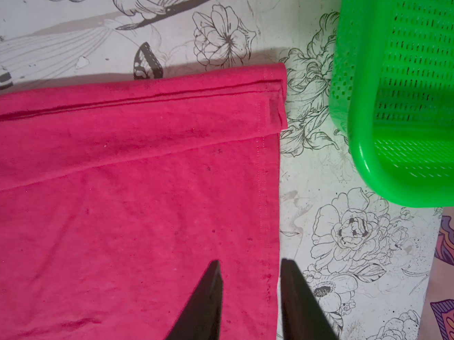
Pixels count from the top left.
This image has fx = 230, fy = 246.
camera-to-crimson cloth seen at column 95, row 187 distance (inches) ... 8
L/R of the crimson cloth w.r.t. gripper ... left
